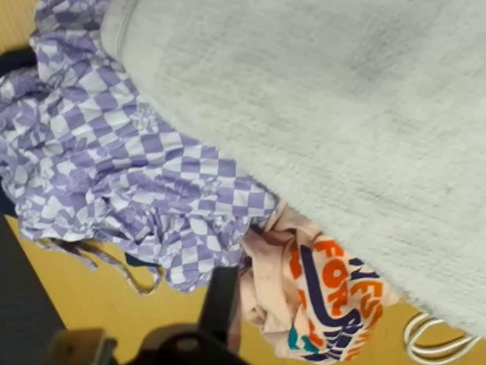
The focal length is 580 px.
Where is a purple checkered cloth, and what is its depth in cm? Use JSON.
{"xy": [112, 178], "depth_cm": 44.5}
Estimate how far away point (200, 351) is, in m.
0.113
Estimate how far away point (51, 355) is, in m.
0.108
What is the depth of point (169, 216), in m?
0.483
